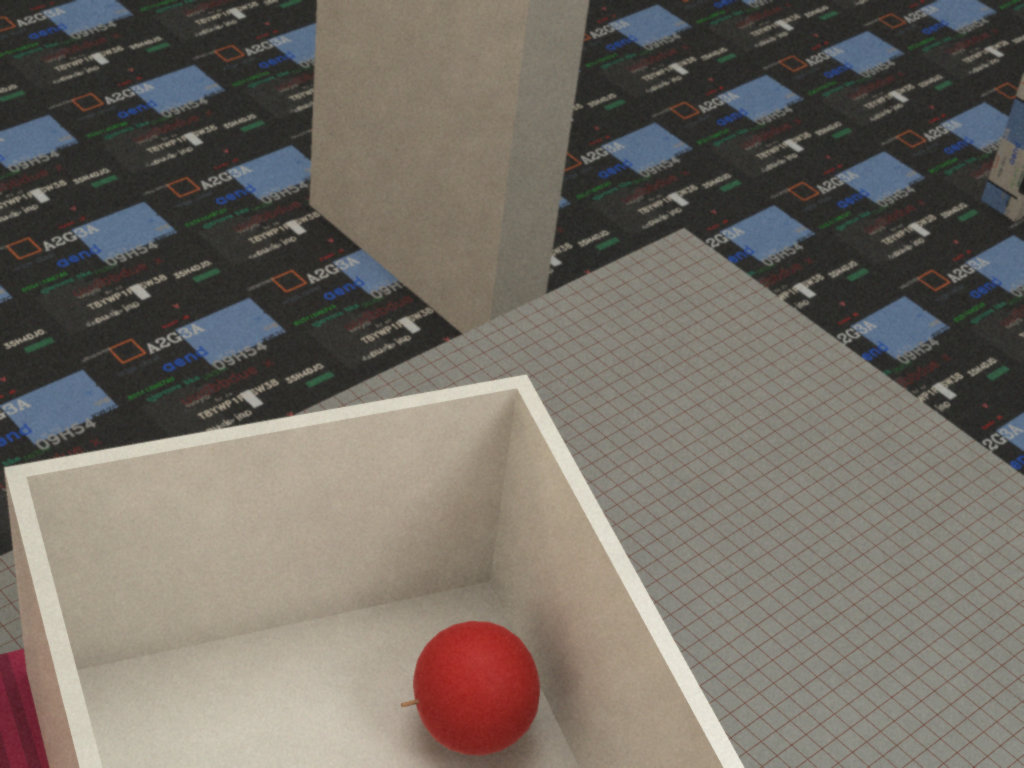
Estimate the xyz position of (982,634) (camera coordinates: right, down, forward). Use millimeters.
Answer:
(305, 162, 1212)

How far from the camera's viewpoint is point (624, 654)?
996 millimetres

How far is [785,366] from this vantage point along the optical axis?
1.392 meters

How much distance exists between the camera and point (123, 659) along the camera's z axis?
1.119m

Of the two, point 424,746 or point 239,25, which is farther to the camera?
point 239,25

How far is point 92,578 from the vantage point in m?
1.063

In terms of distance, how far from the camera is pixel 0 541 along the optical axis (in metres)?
2.365

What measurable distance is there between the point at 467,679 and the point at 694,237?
1.839 ft

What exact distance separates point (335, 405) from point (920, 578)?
16.39 inches

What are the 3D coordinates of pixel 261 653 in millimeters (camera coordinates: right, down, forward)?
(-152, 163, 1134)

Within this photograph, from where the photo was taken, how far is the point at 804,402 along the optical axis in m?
1.364

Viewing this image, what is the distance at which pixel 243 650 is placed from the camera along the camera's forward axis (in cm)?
113.4

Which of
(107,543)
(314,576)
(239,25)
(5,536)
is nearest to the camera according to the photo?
(107,543)

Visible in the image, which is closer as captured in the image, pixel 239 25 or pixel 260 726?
pixel 260 726

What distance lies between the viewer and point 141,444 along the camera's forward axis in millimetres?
1020

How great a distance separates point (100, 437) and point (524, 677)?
156.9 centimetres

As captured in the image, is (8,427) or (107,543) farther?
(8,427)

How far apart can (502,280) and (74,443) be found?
2.068 ft

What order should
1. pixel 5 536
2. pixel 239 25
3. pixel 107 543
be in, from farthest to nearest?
pixel 239 25 > pixel 5 536 > pixel 107 543

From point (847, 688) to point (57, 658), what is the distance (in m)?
0.505

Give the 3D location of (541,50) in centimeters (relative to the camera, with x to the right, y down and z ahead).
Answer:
(3.8, -42.9, 240.7)

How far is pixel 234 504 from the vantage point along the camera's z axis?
1.065 meters

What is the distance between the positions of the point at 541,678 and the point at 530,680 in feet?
0.234
